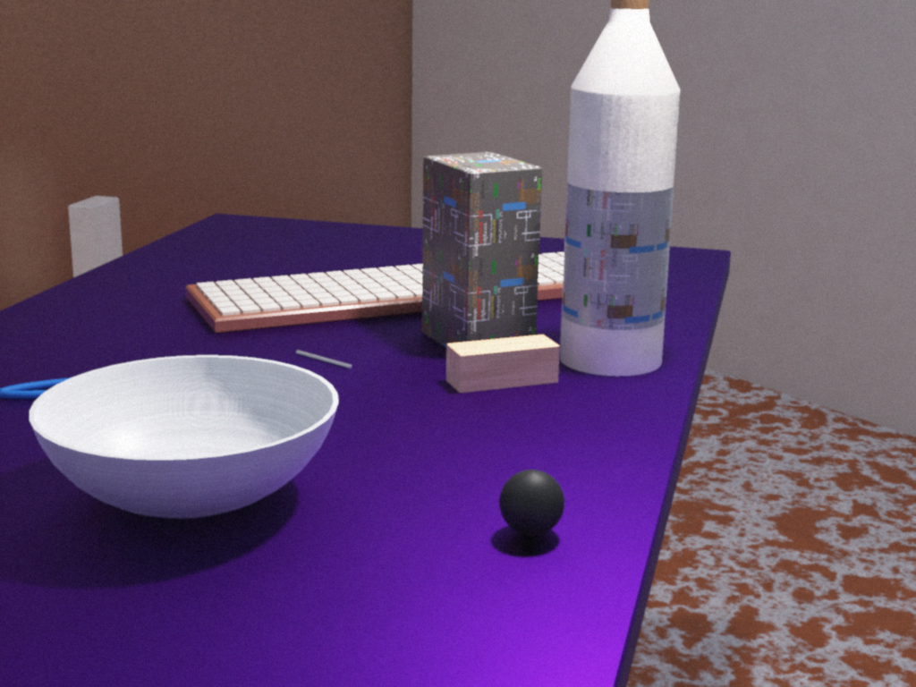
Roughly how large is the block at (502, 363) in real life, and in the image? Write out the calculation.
Actual size ≈ 9.2 cm
Opposite edges: (446, 369), (558, 358)
Size in the image = √((558 − 446)² + (369 − 358)²) = 113 px
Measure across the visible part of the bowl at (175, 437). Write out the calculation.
Actual size ≈ 17.0 cm
Opposite edges: (39, 442), (327, 432)
Size in the image = √((327 − 39)² + (442 − 432)²) = 288 px
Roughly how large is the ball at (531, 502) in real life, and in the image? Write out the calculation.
Actual size ≈ 3.9 cm
Opposite edges: (531, 470), (531, 535)
Size in the image = 535 − 470 = 65 px
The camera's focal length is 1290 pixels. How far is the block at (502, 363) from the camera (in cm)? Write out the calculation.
Distance = focal length × actual size ÷ size in the image = 1290 × 9.2 ÷ 113 = 105.0 cm
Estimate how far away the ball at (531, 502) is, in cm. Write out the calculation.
Distance = focal length × actual size ÷ size in the image = 1290 × 3.9 ÷ 65 = 77.4 cm
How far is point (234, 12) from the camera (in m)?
4.234
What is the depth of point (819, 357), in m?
3.554
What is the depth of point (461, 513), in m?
0.815
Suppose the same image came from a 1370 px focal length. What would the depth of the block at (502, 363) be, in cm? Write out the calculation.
Distance = focal length × actual size ÷ size in the image = 1370 × 9.2 ÷ 113 = 111.5 cm
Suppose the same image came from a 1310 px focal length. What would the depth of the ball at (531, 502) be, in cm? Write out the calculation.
Distance = focal length × actual size ÷ size in the image = 1310 × 3.9 ÷ 65 = 78.6 cm
